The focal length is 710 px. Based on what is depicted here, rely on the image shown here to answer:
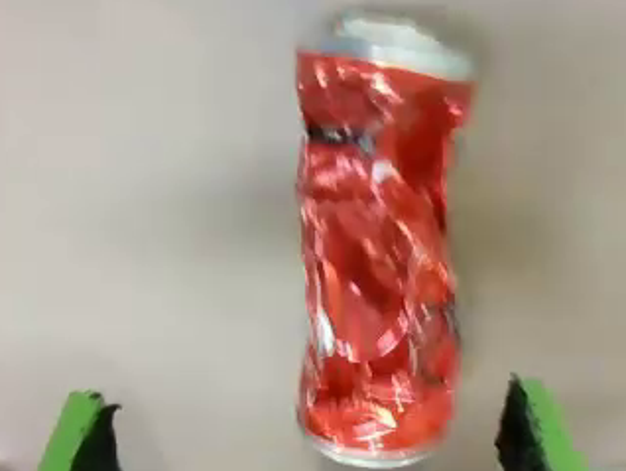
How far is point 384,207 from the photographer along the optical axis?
20.0cm

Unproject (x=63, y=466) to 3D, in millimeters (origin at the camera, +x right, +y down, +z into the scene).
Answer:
(-43, 40, 114)

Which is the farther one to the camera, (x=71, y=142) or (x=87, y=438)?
(x=71, y=142)

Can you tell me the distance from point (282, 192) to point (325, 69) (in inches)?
2.61

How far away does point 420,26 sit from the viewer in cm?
21.9

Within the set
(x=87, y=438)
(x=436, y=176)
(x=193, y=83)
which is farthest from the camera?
(x=193, y=83)

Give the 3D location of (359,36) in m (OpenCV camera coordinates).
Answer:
(0.013, -0.054, 0.190)

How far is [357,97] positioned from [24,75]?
13.2 centimetres

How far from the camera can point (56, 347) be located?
0.906ft

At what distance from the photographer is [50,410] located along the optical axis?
28.7 cm

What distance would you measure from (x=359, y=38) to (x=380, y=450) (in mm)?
122

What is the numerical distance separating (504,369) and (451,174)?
0.248 feet

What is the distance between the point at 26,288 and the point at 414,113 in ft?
0.564

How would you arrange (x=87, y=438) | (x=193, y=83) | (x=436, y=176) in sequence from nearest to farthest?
(x=87, y=438), (x=436, y=176), (x=193, y=83)

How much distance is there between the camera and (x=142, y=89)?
238 mm

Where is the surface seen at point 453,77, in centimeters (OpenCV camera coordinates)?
(3.9, -4.3, 19.1)

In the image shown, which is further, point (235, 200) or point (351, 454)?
point (235, 200)

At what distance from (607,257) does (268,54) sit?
5.28 inches

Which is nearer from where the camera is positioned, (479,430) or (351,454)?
(351,454)

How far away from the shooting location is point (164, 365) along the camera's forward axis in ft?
0.890

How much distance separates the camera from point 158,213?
0.824 feet

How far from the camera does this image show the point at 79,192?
0.253m

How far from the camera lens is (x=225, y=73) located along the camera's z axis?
232mm
